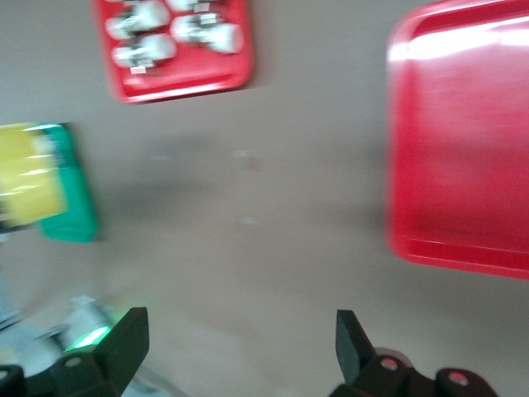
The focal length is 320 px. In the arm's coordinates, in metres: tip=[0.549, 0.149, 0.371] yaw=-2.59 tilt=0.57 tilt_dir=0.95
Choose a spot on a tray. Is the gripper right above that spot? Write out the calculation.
Tray: pixel (430, 240)
Where the gripper would land: (386, 168)
Offset right in the image ~ 0.072 m
Offset up in the image ~ -0.099 m
Image right, in the arm's axes = (cos(yaw), sin(yaw)) = (cos(-2.59), sin(-2.59)) = (-0.852, -0.524)
Image up, in the arm's axes = (-sin(yaw), cos(yaw)) = (0.524, -0.852)
Move = offset right * image right + offset up * image up = 0.072 * (-0.852, -0.524) + (-0.099) * (0.524, -0.852) = (-0.113, 0.047) m
Goal = tip + move = (0.549, 0.149) + (-0.113, 0.047) = (0.436, 0.196) m
Length of the move = sqrt((-0.113)**2 + 0.047**2) = 0.122 m
Lined up (within 0.02 m)? 0.122 >= 0.02, so no
